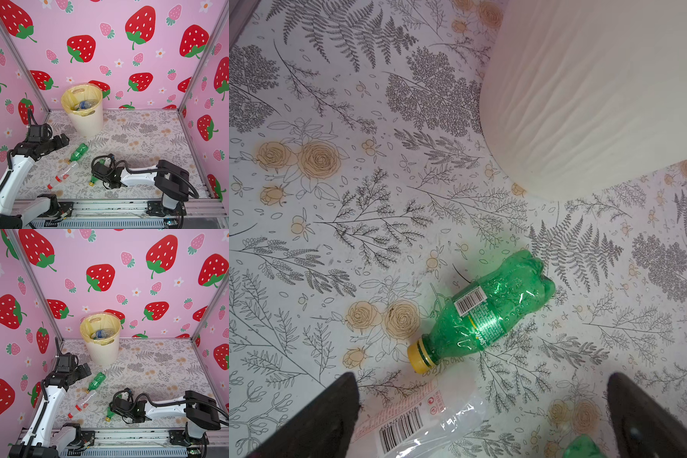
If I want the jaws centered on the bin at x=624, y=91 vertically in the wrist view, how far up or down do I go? Seen from the wrist camera, the bin at x=624, y=91 sits off the gripper axis vertically, at 94 millimetres up.
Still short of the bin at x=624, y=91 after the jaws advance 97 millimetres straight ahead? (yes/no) Yes
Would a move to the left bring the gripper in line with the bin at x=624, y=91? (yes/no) No
